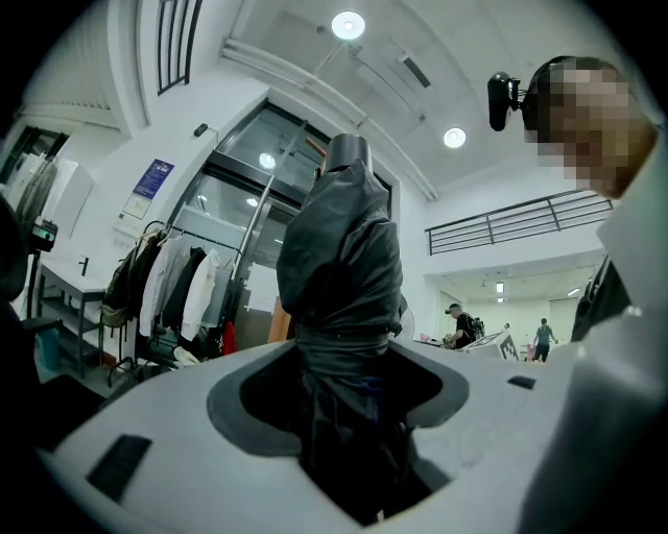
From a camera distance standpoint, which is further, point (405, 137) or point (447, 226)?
point (447, 226)

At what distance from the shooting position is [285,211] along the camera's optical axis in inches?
81.17

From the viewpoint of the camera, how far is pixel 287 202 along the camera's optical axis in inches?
82.30

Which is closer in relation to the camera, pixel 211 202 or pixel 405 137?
pixel 211 202

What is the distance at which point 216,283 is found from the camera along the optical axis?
147.8 cm

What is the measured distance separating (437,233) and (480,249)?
3.991 ft

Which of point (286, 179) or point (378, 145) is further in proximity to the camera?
point (378, 145)

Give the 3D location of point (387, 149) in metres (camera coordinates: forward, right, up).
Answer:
(3.017, 1.175, 2.645)

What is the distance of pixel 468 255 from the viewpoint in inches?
116.81

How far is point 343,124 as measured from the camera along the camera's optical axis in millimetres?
2571

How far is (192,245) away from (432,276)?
465.5 centimetres

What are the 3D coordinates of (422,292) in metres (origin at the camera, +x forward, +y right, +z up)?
(3.479, 2.065, -0.651)

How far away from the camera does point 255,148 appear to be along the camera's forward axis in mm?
1981

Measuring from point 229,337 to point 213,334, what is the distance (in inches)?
5.35

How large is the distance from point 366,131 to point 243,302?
3.807 m

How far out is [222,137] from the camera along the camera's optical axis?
148.7 centimetres

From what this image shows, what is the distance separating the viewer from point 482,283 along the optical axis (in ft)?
12.354

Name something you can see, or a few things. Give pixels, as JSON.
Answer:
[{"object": "bundled fabric", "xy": [342, 272]}]
